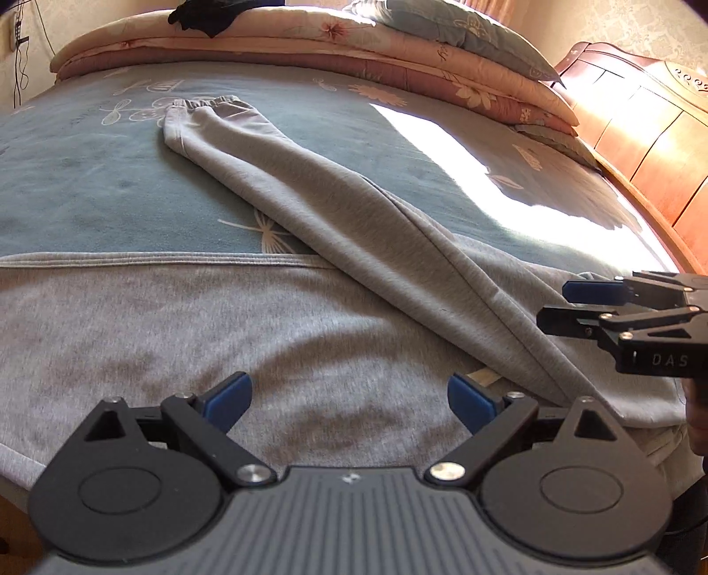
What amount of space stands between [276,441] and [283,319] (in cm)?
8.5

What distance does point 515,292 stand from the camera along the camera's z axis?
10.91 inches

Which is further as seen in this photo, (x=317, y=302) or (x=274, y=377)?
(x=317, y=302)

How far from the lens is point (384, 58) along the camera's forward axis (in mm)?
783

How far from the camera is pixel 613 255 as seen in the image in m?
0.458

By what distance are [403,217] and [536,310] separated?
0.150 meters

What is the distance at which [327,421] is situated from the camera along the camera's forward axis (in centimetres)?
18.1

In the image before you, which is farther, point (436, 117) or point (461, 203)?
point (436, 117)

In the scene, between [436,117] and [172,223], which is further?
[436,117]

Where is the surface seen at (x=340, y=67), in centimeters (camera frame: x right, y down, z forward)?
(-3.2, -67.3, 79.4)

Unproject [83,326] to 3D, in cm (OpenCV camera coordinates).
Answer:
(-18.9, 2.0, 17.5)

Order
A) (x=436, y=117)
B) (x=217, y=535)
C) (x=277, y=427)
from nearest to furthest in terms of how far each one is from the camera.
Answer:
(x=217, y=535) < (x=277, y=427) < (x=436, y=117)

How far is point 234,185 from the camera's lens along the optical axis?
0.295m

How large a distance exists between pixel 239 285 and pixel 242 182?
0.401 ft

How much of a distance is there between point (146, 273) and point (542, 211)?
55.8 cm

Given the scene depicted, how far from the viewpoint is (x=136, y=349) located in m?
0.177

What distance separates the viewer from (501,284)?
0.911 feet

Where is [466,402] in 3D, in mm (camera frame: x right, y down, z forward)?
(45, 42, 120)

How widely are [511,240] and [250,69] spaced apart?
775 mm

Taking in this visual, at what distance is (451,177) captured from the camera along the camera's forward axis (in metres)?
0.457

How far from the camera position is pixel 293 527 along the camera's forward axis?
0.046 m

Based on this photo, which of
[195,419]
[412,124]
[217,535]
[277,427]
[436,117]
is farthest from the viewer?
[436,117]

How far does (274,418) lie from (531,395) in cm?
19.3
